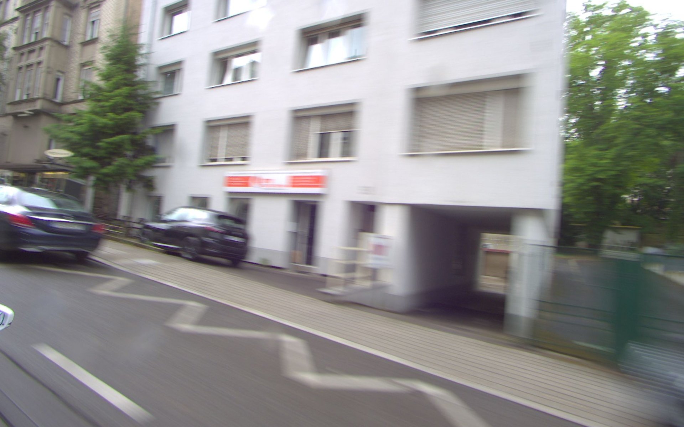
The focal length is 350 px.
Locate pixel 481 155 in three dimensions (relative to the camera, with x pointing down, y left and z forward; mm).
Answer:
(-1654, -3489, 8903)

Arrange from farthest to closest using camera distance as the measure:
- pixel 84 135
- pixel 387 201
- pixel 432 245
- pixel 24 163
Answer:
pixel 24 163 → pixel 84 135 → pixel 432 245 → pixel 387 201

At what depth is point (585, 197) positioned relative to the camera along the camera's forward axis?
29.5 m

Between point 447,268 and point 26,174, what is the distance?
22.9 m

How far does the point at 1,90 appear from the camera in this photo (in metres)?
24.6

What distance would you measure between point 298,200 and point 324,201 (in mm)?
1093

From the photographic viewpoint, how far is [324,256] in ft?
37.6

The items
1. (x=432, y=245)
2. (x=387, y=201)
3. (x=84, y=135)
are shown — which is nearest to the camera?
(x=387, y=201)

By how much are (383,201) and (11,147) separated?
2434 cm

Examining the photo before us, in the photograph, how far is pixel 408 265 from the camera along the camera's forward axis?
33.9ft

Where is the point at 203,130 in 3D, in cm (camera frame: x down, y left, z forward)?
(-380, 595, 1490)

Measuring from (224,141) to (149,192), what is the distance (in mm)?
4876

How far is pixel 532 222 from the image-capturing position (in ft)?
27.5

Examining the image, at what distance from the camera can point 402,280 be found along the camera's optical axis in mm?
9924

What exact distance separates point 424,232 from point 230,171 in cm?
774

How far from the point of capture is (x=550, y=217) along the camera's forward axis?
967 centimetres

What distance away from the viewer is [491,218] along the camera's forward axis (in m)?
12.2

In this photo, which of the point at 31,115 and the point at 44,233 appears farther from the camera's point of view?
the point at 31,115

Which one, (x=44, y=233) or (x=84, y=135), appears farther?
(x=84, y=135)

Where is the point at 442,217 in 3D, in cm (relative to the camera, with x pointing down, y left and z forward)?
(-19, -370, 1312)

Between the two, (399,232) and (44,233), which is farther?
(399,232)

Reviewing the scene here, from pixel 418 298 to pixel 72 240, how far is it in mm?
9135

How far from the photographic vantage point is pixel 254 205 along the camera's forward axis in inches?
517
